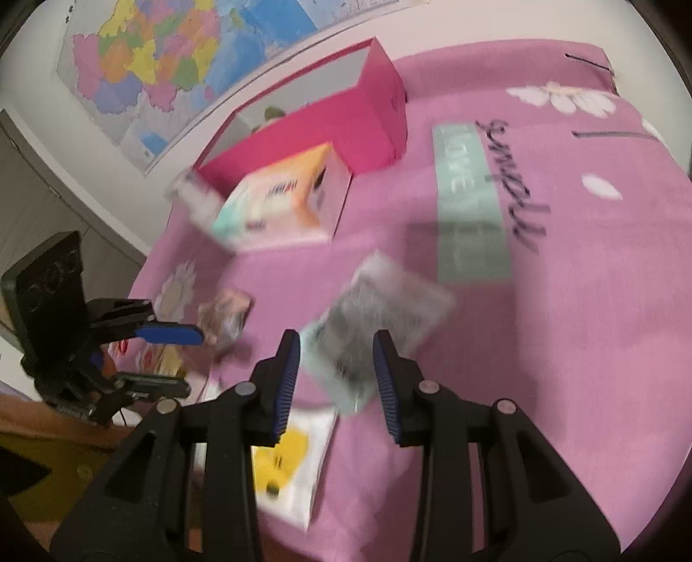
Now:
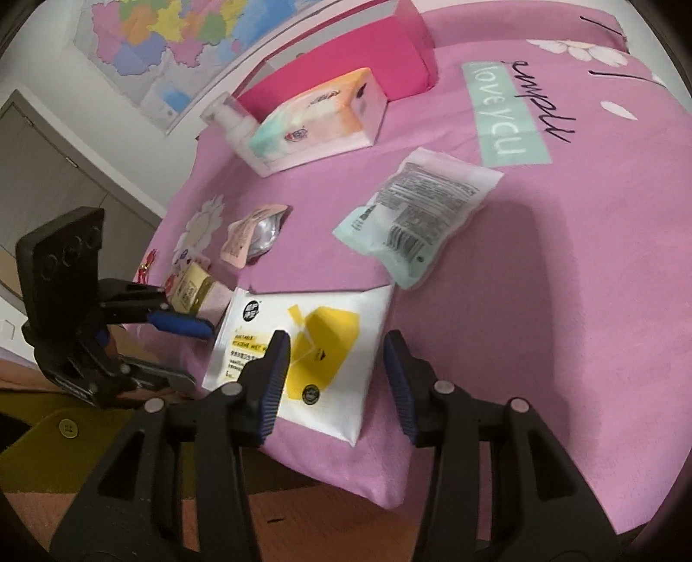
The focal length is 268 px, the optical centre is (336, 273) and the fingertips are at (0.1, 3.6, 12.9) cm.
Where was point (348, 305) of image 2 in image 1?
[301, 422]
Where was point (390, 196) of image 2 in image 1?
[340, 319]
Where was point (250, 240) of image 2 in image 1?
[217, 333]
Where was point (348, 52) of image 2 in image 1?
[310, 126]
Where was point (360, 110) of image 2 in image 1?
[318, 203]
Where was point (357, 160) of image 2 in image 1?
[315, 256]
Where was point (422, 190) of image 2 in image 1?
[370, 317]
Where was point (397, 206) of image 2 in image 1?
[344, 335]
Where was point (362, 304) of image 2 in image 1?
[311, 425]
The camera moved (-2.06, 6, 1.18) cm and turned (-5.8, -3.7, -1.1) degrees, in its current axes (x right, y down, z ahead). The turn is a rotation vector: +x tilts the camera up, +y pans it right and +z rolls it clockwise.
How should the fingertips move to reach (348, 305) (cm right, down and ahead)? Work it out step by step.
Same point in image 1: (301, 422)
Lens distortion: too large to triangulate
Estimated depth ≈ 14.1 cm
Right of the camera = (x − centre x) × depth ÷ focal length = (348 − 336) × 14.1 ÷ 268 = 0.6 cm
Down from the camera = (y − centre y) × depth ÷ focal length = (305 − 273) × 14.1 ÷ 268 = 1.7 cm
From the fingertips = (right, down, depth) − fingertips = (0.6, 1.7, 14.1) − (0.1, 3.6, 12.9) = (0.5, -1.9, 1.2) cm
Between the fingers? no
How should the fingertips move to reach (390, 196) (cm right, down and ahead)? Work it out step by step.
Same point in image 1: (340, 319)
Lens distortion: small
Without the rotation = (340, 319) rotated by (5.8, 3.7, 1.1) degrees = (357, 292)
Shift in y = 292 − 196 = 96 px
Pixels from centre = 292 − 273 = 19 px
Depth = (focal length × move down − pixels from centre × move ahead) ÷ shift = (268 × 6 − 19 × 1.18) ÷ 96 = (1608 − 22.42) ÷ 96 = 1585.58 ÷ 96 = 16.5 cm
Right of the camera ≈ 3.5 cm
Down from the camera ≈ -5.0 cm
From the fingertips = (right, down, depth) − fingertips = (3.5, -5.0, 16.5) − (0.1, 3.6, 12.9) = (3.4, -8.6, 3.6) cm
Between the fingers? no
